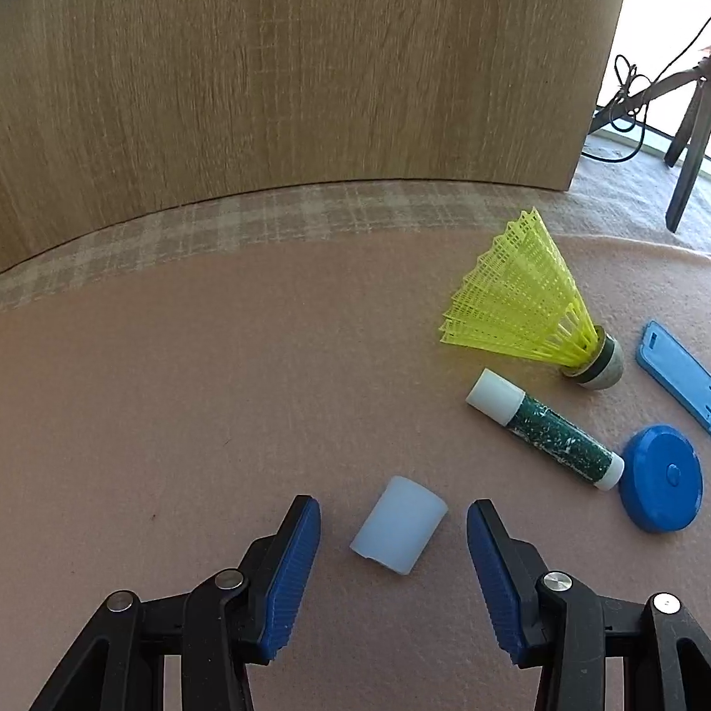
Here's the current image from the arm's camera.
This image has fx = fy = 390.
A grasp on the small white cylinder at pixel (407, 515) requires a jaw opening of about two centimetres.
